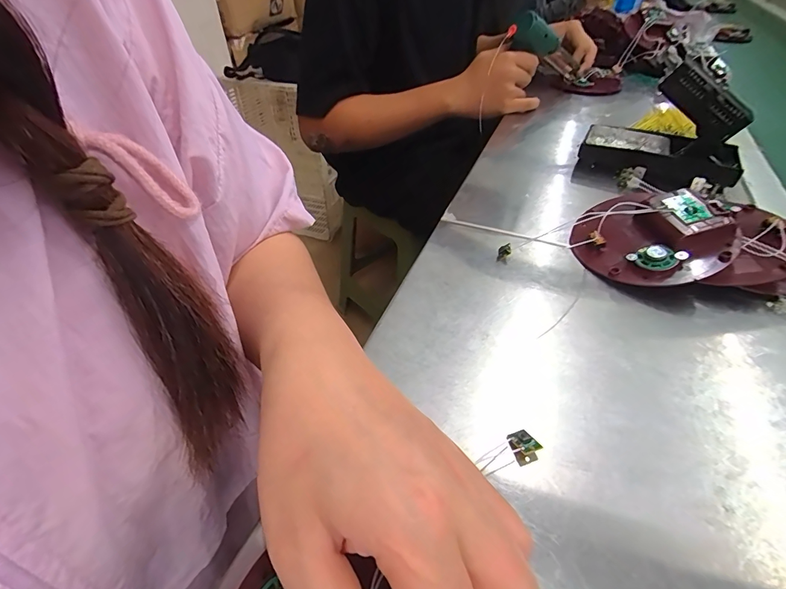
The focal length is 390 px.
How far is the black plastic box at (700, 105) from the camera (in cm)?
43.2
